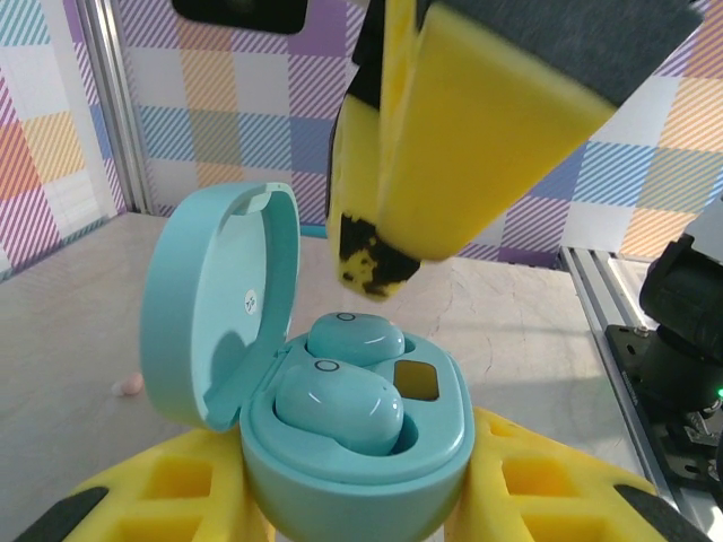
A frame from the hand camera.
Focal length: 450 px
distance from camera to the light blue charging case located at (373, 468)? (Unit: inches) roughly 2.3 inches
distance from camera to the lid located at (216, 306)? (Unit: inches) roughly 3.3 inches
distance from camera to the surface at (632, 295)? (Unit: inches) roughly 22.4 inches
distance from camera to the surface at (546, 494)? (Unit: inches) roughly 2.6 inches
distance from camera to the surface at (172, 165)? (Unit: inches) roughly 30.6 inches
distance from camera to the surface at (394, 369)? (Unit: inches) roughly 3.4 inches
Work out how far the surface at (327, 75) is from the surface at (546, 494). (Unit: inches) roughly 26.5 inches
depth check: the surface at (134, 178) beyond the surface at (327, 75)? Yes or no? yes
